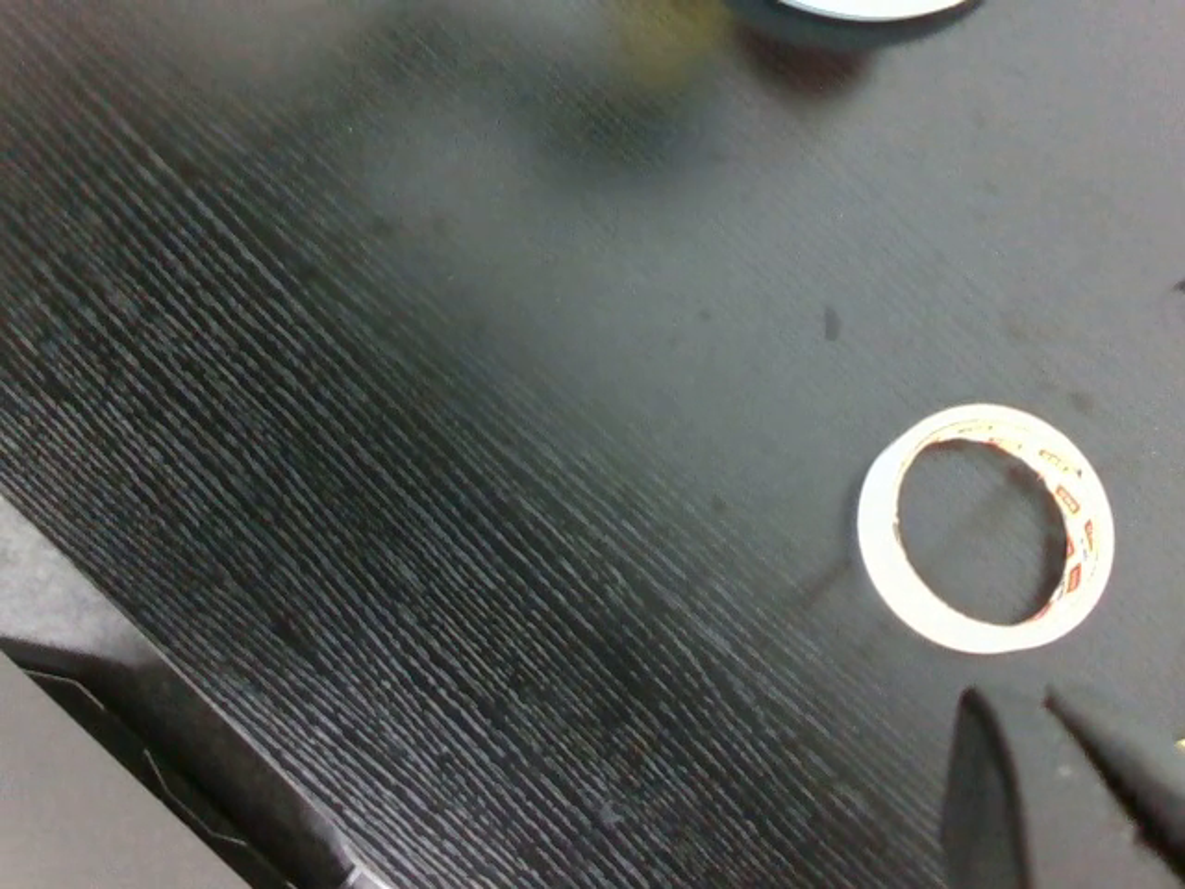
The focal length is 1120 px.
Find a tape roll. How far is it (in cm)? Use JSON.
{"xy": [987, 530], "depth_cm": 42.9}
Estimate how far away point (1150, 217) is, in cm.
47.6
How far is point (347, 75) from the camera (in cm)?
42.9
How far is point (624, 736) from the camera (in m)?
0.39
